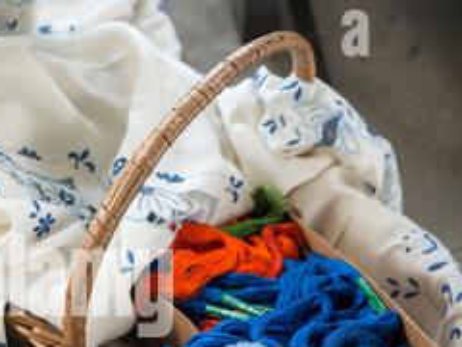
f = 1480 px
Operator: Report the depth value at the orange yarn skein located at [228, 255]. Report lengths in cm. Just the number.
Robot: 124.1
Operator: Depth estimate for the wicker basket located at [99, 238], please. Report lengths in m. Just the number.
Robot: 1.132
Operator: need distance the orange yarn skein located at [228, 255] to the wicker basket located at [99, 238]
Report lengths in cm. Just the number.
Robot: 15.6
